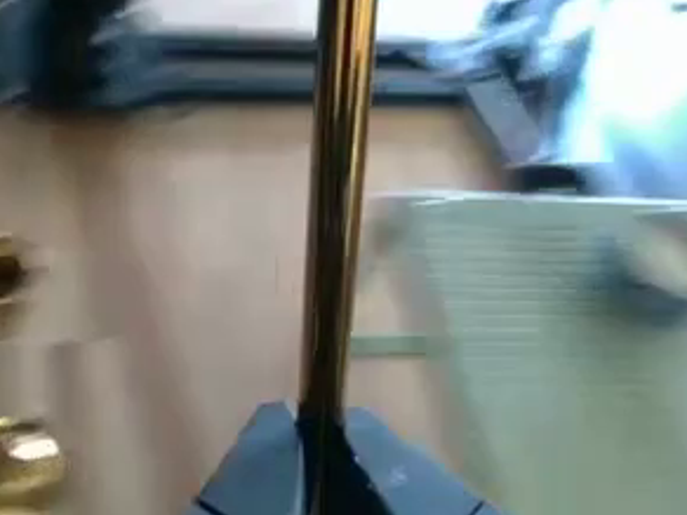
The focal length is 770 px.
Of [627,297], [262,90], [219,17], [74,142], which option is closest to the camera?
[627,297]

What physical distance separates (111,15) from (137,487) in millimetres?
350

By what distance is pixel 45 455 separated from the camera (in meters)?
0.415

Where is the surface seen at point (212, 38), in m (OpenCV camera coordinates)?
(-0.119, -0.196, 0.690)

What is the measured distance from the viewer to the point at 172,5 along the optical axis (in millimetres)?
720

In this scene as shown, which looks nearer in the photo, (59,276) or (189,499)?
(189,499)

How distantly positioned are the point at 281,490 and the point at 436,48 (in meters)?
0.741

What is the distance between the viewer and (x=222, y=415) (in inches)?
18.81

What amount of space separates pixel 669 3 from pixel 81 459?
3144 millimetres

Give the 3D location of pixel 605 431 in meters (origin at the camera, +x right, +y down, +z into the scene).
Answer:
(0.122, 0.082, 0.369)

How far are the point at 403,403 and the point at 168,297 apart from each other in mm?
178

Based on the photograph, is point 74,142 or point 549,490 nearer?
point 549,490

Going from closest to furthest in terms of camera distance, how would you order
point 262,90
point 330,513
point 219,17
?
point 330,513, point 262,90, point 219,17

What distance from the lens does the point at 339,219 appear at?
90 mm

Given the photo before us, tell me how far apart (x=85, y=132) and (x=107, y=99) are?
0.032m

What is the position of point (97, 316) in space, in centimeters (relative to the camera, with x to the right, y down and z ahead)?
(-16.5, 3.9, 49.3)

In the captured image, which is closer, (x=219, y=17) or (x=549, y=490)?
(x=549, y=490)

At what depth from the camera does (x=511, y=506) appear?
0.327m

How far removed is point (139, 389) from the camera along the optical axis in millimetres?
471

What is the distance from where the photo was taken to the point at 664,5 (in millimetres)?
3036

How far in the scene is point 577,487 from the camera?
1.129ft

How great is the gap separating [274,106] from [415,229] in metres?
0.310

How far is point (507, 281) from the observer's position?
1.347 ft
